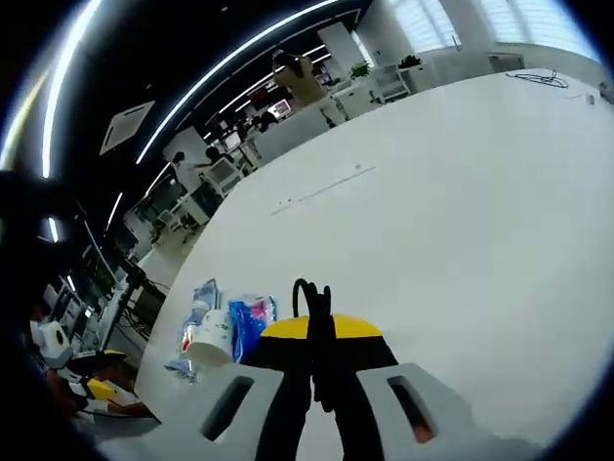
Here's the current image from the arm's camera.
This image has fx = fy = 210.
Estimate the distance between the camera and the surface at (223, 358).
=> 22 centimetres.
Farther one, the surface at (204, 350) or the surface at (309, 222)?
=> The surface at (309, 222).
What is the depth value of the cup at (211, 330)?
=> 23 centimetres.
What is the distance between the camera and the surface at (355, 104)?
=> 257 centimetres.
I'm trying to figure out if the surface at (485, 164) or the surface at (217, 195) is closer to the camera. Which?
=> The surface at (485, 164).
how far the cup at (211, 330) from the surface at (234, 171)
=> 296 centimetres.
